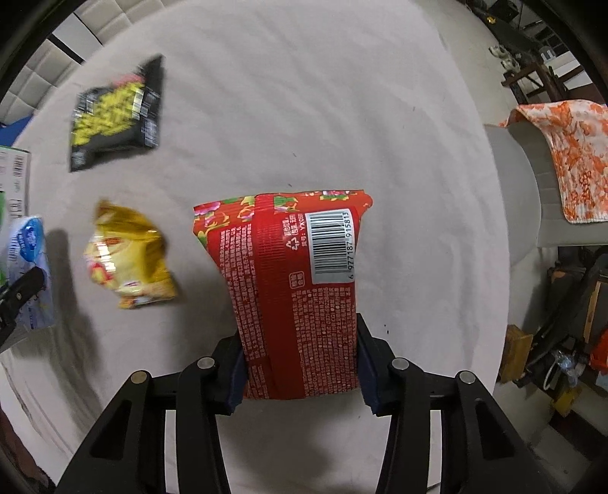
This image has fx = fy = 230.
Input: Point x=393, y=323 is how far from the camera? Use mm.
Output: 153 millimetres
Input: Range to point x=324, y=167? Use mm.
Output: 141 millimetres
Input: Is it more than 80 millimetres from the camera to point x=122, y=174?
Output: yes
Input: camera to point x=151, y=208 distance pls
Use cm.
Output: 14.4 centimetres
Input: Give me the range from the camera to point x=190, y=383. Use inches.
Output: 2.4 inches
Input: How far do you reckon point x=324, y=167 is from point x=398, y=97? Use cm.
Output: 8.6 centimetres
